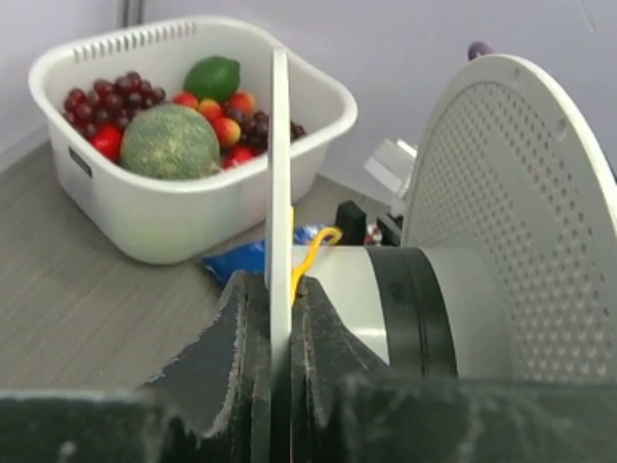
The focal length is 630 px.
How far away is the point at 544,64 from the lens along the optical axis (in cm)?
75.2

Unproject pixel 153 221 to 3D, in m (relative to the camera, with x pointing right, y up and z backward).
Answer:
(-0.161, 0.010, -0.646)

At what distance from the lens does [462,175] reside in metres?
0.190

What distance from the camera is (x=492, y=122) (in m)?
0.169

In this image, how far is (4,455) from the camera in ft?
0.106

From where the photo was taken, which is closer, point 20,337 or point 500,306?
point 500,306

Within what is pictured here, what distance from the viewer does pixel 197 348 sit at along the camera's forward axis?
0.096 m

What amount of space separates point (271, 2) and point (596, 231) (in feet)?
2.578

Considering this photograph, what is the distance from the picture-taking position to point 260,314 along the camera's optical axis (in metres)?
0.113

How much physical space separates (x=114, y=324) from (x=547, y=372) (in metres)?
0.569

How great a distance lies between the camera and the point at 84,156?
24.42 inches

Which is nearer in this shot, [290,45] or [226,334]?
[226,334]

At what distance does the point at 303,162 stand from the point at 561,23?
1.103 ft

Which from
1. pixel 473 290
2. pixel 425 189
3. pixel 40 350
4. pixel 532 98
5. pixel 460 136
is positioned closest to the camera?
pixel 532 98

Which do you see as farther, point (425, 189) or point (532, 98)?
point (425, 189)

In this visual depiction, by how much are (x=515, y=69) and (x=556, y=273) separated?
0.177 ft

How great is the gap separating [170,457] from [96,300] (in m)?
0.660

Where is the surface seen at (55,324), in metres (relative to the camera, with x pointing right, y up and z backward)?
(-0.255, -0.094, -0.630)

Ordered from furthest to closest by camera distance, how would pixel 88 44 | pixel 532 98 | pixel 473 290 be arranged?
pixel 88 44, pixel 473 290, pixel 532 98

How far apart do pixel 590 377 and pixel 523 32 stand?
0.698m

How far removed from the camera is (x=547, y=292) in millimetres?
140

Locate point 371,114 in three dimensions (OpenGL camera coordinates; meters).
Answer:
(0.087, 0.164, -0.880)

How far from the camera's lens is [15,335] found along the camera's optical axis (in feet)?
2.003
